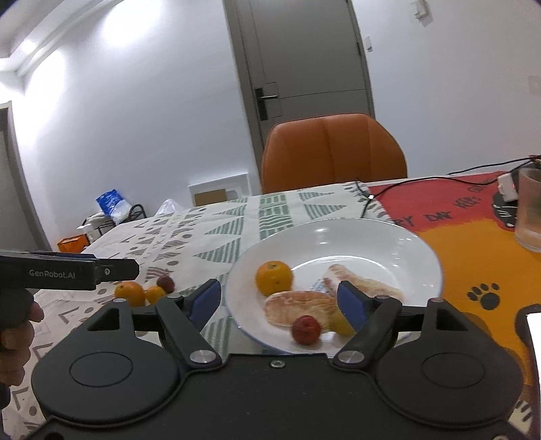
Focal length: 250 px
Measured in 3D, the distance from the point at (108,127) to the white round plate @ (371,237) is 2.15 meters.
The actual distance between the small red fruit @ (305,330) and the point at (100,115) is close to 2.24 meters.
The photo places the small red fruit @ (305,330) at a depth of 0.19 meters.
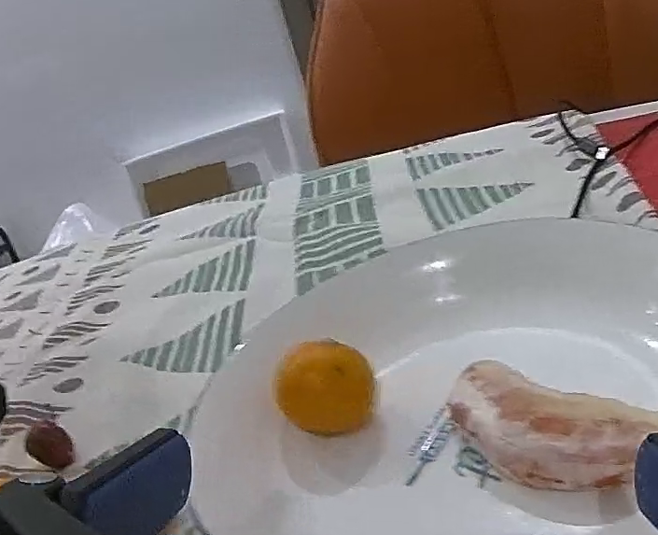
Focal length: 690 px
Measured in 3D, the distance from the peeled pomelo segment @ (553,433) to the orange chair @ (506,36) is 0.68 meters.
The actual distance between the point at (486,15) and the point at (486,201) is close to 0.45 meters.
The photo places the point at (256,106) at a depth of 1.77 meters.
